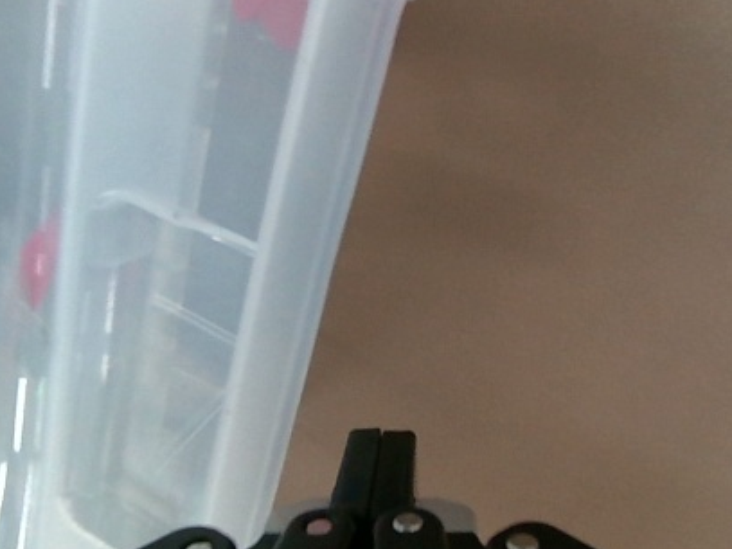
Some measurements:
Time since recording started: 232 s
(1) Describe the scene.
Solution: A translucent plastic container fills the left side of the view, with bits of red or pink showing on it or through it. The rest is a plain, blurry brown surface. A black gripper with its fingers together is at the bottom edge.
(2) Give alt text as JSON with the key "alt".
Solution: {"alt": "A black gripper beside a translucent plastic container over a plain brown surface"}
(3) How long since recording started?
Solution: Recording started 232 seconds ago.
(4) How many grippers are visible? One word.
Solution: One
(5) Which is nearer to us in this shot, the point at x=687, y=137 or the box wall seen at x=333, y=193? Answer in a sentence.
Solution: The point at x=687, y=137 and the box wall seen at x=333, y=193 differ in depth, and the closer of them is the box wall seen at x=333, y=193.
(6) Depth of the point at x=448, y=263 from the viewer (millimeters)? No need to be exact. Answer in a sentence.
Solution: The distance between the lens and the point at x=448, y=263 is 310 millimeters.
(7) Quick one: depth of the point at x=446, y=213 (millimeters)? No need to be exact. Answer in a sentence.
Solution: The photo places the point at x=446, y=213 at a depth of 303 millimeters.
